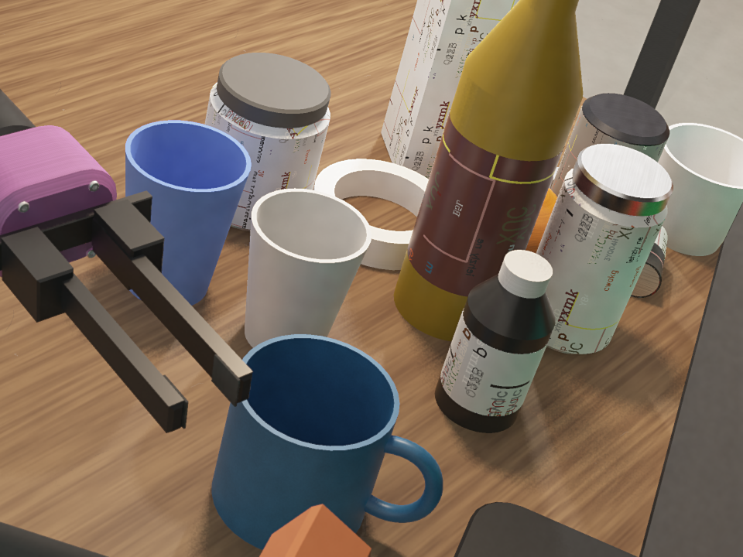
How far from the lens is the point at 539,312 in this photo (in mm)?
791

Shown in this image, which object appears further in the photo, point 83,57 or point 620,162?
point 83,57

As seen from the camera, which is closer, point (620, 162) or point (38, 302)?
point (38, 302)

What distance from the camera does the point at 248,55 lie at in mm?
930

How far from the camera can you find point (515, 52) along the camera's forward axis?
784mm

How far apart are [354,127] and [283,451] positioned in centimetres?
46.9

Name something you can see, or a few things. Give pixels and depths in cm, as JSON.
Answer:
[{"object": "bottle", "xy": [498, 346], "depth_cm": 79.3}, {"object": "mug", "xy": [315, 411], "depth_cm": 77.1}]

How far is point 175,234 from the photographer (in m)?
0.813

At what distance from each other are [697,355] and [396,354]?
22.0 centimetres

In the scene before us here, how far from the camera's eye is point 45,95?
3.354 feet

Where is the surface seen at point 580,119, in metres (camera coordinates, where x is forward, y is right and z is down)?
(0.953, 0.150, -0.115)

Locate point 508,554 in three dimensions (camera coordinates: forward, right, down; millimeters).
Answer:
(745, 77, 155)

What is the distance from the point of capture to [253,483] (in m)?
0.697

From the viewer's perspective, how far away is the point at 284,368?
0.747m

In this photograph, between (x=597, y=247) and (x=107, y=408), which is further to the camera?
(x=597, y=247)

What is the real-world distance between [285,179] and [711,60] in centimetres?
282.4

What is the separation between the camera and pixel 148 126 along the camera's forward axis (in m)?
0.834

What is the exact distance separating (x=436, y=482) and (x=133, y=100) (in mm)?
476
